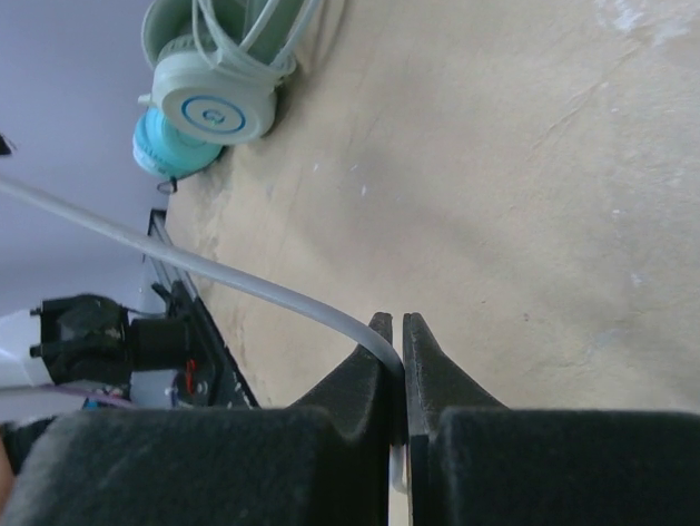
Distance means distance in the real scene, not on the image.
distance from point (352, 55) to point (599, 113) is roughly 8.2 inches
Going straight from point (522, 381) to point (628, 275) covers 2.7 inches.
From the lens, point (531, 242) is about 8.4 inches away.
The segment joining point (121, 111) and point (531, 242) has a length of 26.9 inches.
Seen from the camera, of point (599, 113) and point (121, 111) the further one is point (121, 111).
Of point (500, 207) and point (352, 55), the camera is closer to point (500, 207).
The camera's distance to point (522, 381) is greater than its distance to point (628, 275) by 1.5 inches.
